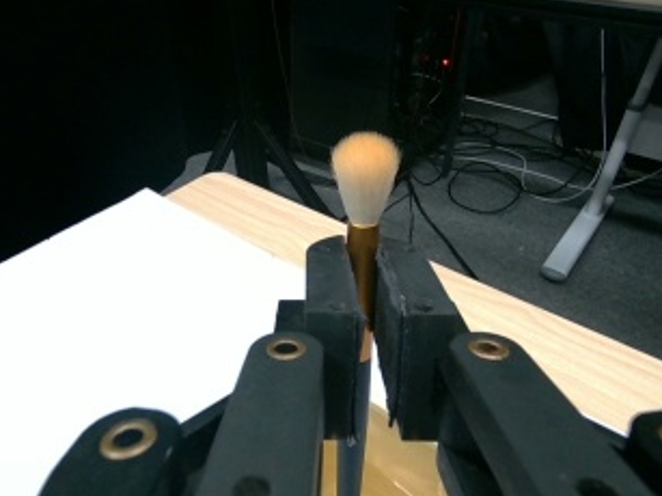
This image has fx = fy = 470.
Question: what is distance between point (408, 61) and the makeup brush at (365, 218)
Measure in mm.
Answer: 1709mm.

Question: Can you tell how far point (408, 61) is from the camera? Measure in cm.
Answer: 165.5cm.

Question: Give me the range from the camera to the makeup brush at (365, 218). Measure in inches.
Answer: 3.8in.

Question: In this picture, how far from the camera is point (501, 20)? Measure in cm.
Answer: 187.3cm.

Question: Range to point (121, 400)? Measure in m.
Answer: 0.326m.

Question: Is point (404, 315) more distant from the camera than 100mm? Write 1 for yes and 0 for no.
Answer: 0

